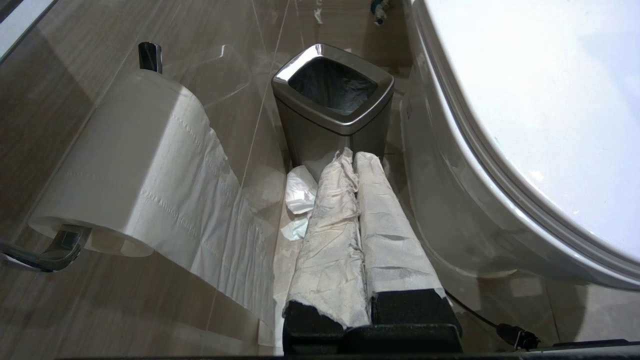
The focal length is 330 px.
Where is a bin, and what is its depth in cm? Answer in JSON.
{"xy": [332, 88], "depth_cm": 75.0}
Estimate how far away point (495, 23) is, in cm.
45.7
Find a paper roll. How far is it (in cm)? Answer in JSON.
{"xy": [145, 184], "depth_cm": 18.3}
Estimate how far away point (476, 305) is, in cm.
70.2
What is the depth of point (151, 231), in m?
0.18
